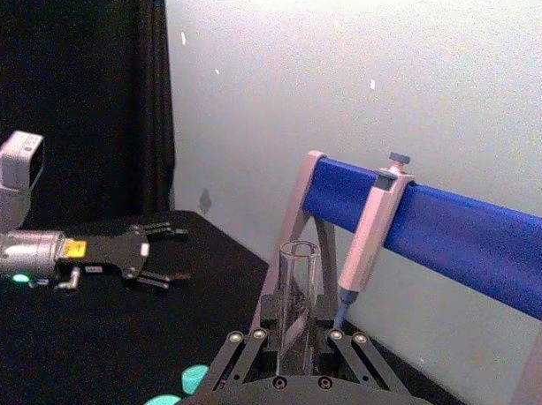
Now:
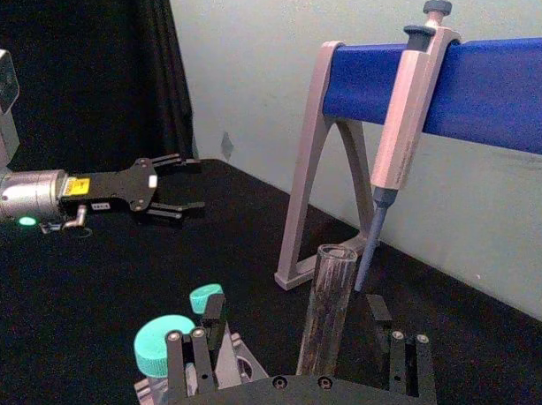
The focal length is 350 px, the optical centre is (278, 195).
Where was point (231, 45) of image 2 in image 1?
[222, 117]
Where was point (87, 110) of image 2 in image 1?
[73, 153]
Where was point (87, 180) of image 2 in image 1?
[83, 243]
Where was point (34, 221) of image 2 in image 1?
[27, 279]
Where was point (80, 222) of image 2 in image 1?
[74, 285]
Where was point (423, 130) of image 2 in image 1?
[384, 245]
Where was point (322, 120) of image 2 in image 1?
[302, 214]
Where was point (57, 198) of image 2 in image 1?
[55, 260]
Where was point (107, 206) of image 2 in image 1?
[99, 269]
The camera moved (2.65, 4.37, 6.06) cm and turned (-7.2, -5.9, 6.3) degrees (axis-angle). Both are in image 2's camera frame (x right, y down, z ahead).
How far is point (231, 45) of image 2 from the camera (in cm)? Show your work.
Match in image 1: (222, 117)
Lens distortion: small
Without the rotation = (222, 117) rotated by (7.2, 5.9, -6.3) degrees = (246, 76)
Disparity in y = 76 − 45 = 31 px
Pixels from centre = 76 − 195 = -119 px
Depth = (focal length × move down − pixels from centre × move ahead) / disparity = (350 × 4.37 − (-119) × 6.06) / 31 = (1529.5 − (-721.14)) / 31 = 2250.64 / 31 = 72.6 cm
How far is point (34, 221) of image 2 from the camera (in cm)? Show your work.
Match in image 1: (27, 279)
Lens distortion: small
Without the rotation = (27, 279) rotated by (7.2, 5.9, -6.3) degrees = (91, 253)
Disparity in x = 91 − 34 = 57 px
Pixels from centre = 91 − 278 = -187 px
Depth = (focal length × move right − pixels from centre × move ahead) / disparity = (350 × 2.65 − (-187) × 6.06) / 57 = (927.5 − (-1133.22)) / 57 = 2060.72 / 57 = 36.2 cm
